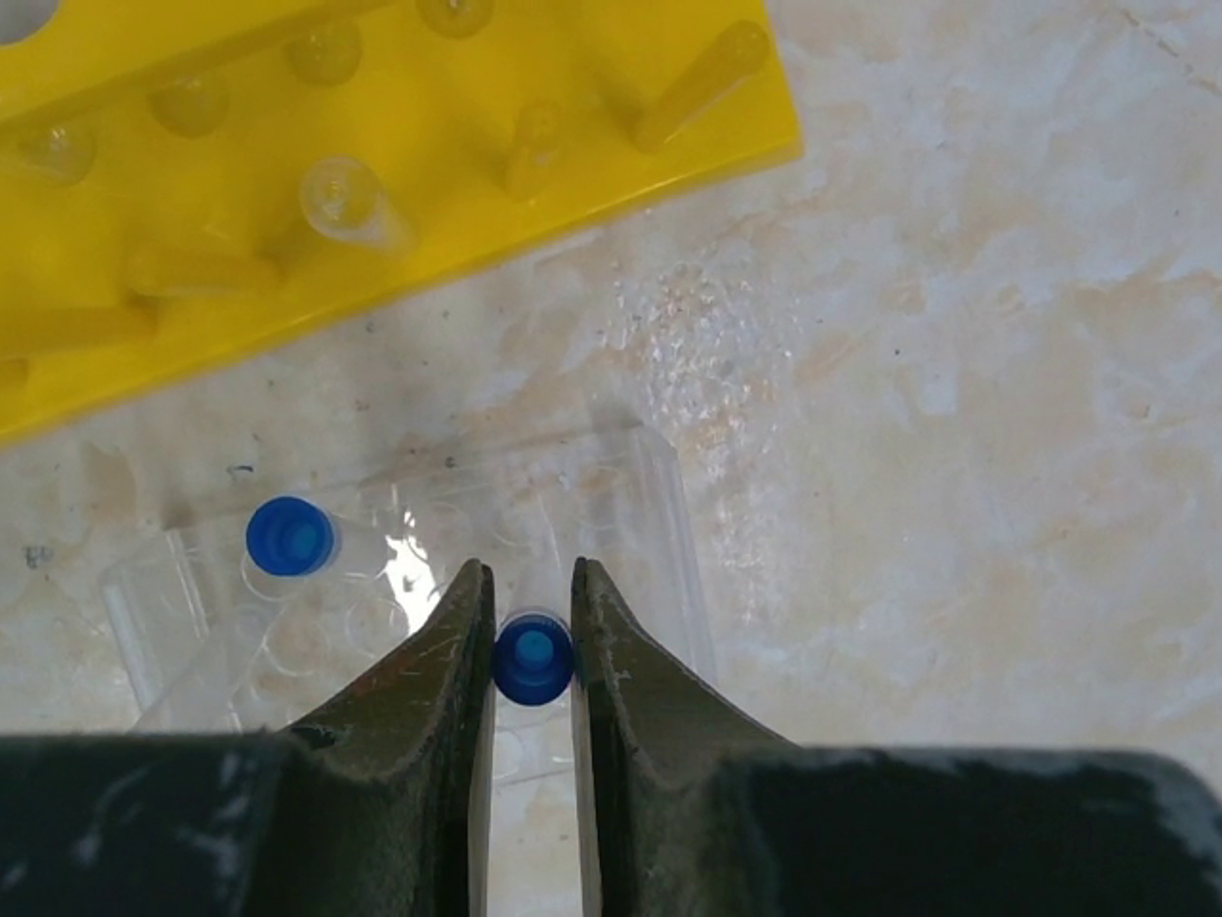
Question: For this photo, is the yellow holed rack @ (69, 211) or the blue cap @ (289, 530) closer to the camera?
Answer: blue cap

